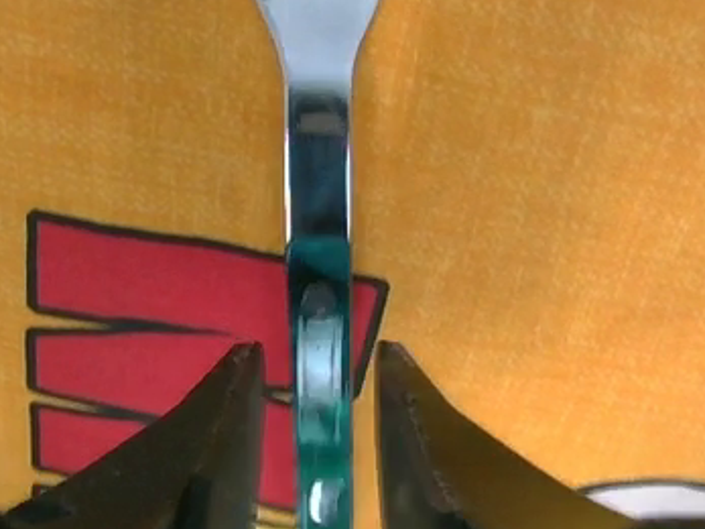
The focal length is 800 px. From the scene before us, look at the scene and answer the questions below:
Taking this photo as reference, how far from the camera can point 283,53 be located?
13.7 cm

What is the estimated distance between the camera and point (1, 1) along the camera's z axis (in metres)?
0.136

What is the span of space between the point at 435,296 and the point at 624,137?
48mm

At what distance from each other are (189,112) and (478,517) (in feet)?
0.326

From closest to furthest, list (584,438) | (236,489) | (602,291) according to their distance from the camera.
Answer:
(236,489) < (602,291) < (584,438)

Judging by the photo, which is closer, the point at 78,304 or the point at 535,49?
the point at 535,49

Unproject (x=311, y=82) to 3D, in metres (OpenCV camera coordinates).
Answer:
(-0.007, -0.032, 0.139)

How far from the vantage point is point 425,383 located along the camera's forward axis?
0.392 feet

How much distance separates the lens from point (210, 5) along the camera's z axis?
136mm

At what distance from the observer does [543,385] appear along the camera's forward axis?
177 mm

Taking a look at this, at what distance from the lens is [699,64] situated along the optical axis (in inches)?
5.53

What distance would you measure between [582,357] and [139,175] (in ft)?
0.328

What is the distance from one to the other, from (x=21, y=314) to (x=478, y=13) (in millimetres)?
114

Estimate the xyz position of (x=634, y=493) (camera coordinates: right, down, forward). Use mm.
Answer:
(68, 55, 194)

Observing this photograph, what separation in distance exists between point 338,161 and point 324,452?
0.194ft

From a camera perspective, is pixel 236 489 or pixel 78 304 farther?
pixel 78 304

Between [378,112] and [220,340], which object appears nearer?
[378,112]

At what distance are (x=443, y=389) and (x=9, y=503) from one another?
0.384ft

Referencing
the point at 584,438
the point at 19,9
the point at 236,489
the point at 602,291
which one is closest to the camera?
the point at 236,489

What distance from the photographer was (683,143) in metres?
0.148

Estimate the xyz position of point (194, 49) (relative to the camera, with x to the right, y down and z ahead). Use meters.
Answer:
(-0.028, -0.038, 0.140)

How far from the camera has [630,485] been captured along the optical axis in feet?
0.631

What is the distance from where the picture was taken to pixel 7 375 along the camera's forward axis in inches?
7.07
